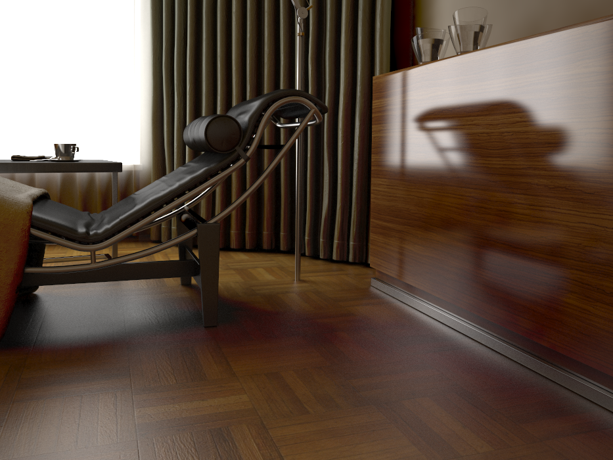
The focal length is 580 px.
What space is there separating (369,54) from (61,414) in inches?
85.0

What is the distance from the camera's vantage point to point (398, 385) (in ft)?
4.91

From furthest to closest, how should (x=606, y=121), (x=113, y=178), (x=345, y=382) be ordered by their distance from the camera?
(x=113, y=178) > (x=345, y=382) > (x=606, y=121)

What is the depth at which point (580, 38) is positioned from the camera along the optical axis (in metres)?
1.34

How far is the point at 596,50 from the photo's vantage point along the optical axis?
1.30 meters

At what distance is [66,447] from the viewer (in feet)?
3.90

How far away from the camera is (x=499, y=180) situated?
1.66m

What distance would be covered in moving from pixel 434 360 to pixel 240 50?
84.8 inches

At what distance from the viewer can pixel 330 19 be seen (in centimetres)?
289

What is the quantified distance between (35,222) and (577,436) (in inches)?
60.6

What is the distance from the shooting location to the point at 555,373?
1.52 m

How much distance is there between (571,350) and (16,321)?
171cm

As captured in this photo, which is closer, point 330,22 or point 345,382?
point 345,382

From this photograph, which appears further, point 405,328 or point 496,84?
point 405,328

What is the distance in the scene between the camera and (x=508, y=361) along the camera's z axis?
167 cm

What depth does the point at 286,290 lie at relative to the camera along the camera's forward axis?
2453 millimetres

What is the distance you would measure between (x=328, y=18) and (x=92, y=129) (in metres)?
1.60

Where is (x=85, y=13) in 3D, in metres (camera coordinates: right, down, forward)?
(-1.32, -1.29, 3.36)

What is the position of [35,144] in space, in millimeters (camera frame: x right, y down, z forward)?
(-1588, -499, 3383)

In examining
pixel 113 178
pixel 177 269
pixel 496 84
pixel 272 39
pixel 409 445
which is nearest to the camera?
pixel 409 445

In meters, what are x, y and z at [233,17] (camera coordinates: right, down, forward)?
(-0.41, -1.19, 3.14)

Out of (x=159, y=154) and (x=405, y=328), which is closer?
(x=405, y=328)

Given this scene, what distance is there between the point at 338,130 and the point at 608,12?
4.65 ft
